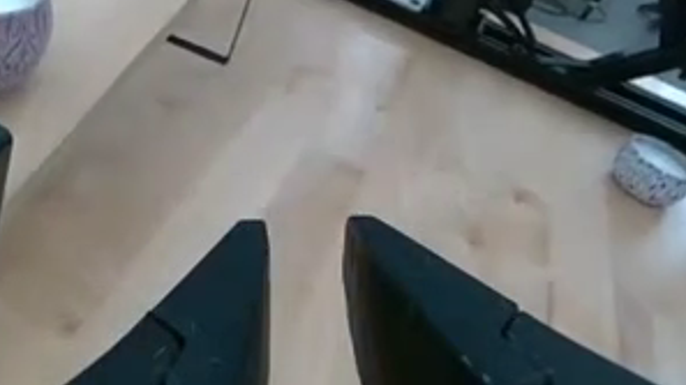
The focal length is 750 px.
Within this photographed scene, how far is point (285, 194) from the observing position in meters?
0.494

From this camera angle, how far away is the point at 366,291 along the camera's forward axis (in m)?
0.095

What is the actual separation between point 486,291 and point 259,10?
639 millimetres

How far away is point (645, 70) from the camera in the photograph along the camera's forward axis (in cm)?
75.2

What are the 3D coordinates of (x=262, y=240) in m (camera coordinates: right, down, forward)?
(-0.011, 0.006, 0.098)

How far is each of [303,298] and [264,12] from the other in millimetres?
346

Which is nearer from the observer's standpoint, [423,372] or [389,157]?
[423,372]

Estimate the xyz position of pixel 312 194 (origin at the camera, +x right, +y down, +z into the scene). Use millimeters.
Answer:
(-22, 1, 505)

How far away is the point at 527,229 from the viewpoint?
57.5 centimetres

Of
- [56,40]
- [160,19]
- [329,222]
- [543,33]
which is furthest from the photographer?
[543,33]

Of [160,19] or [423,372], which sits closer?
[423,372]

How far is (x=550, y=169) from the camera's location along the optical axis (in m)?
0.660

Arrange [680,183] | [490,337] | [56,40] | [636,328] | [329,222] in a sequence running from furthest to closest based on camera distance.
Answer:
[680,183]
[636,328]
[329,222]
[56,40]
[490,337]

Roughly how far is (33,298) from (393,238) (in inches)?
11.93

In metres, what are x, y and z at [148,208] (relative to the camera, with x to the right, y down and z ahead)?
(-0.115, 0.010, 0.434)

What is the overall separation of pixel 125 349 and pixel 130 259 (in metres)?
0.345

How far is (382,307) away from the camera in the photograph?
90mm

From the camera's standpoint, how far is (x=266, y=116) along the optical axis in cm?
55.8

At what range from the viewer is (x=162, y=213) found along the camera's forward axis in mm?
436

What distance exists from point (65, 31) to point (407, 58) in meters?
0.484

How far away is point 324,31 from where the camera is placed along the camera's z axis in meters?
0.704

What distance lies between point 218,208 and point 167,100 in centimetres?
11.2

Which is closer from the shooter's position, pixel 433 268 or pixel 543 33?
pixel 433 268
